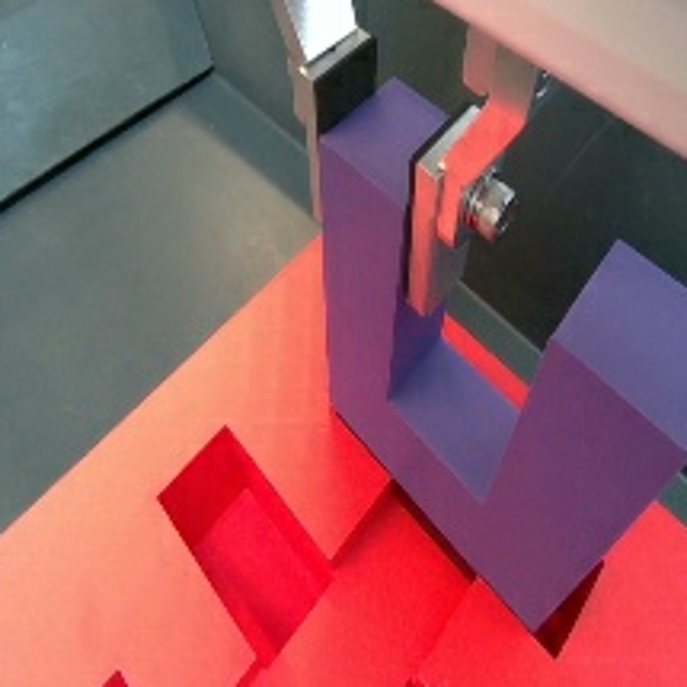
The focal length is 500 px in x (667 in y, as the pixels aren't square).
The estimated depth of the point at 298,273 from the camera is 9.6 inches.
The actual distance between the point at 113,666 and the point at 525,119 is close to 6.9 inches.
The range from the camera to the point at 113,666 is 6.6 inches.
